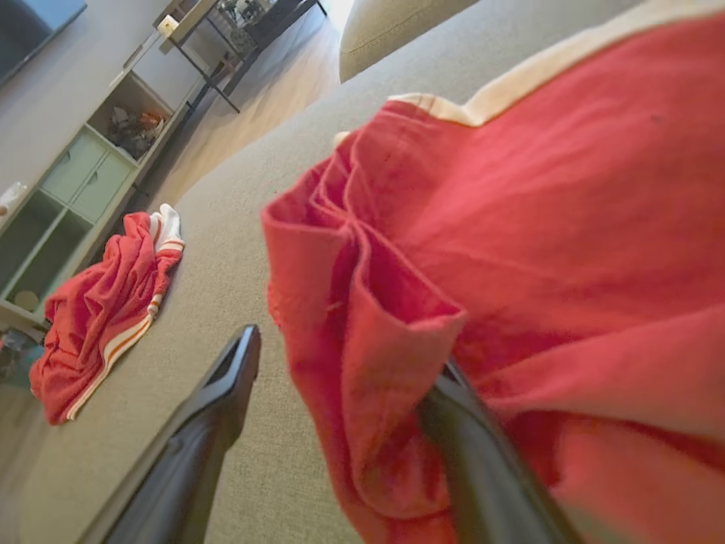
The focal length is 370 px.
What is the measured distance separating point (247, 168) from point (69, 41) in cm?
249.4

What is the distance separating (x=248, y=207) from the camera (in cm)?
30.1

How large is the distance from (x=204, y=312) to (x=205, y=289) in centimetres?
2.4

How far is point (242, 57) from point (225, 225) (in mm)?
2357

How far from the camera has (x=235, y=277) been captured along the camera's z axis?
0.811 feet

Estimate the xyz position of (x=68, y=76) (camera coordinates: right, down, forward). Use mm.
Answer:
(-1641, -1097, 1893)

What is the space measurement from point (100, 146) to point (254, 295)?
2026 millimetres

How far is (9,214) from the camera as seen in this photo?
1.434 meters

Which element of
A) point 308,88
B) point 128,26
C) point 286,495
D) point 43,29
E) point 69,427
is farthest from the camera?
point 128,26

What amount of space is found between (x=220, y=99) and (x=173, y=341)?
7.655 ft

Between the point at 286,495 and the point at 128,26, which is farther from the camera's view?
the point at 128,26

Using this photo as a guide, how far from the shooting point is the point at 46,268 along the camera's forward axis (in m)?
1.595

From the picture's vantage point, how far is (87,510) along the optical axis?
22.6 cm

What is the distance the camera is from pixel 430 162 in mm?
128

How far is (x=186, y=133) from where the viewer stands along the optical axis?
223.1cm

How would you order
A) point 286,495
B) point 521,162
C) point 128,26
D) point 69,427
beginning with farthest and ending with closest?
1. point 128,26
2. point 69,427
3. point 286,495
4. point 521,162

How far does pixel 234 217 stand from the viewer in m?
0.306

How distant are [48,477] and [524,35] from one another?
474 mm

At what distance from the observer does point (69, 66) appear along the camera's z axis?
1.897m

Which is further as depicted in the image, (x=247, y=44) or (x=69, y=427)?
(x=247, y=44)

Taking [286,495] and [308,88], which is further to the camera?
[308,88]

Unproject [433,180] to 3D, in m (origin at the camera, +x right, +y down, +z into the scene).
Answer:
(0.023, -0.030, 0.127)

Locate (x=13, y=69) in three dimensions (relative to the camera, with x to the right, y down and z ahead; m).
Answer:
(-1.732, -1.010, 1.631)
